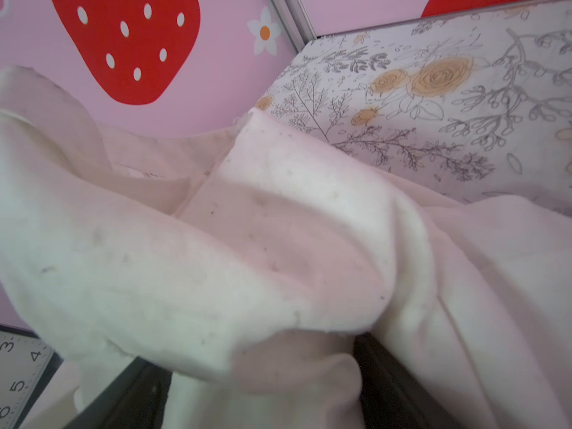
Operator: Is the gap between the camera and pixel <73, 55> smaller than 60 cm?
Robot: yep
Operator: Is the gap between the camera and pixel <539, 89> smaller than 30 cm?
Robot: yep
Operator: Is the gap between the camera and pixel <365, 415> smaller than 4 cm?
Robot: nope
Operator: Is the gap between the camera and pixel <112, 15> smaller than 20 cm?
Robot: nope
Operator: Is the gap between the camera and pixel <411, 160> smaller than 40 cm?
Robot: yep
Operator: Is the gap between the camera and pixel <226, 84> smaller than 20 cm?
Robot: nope
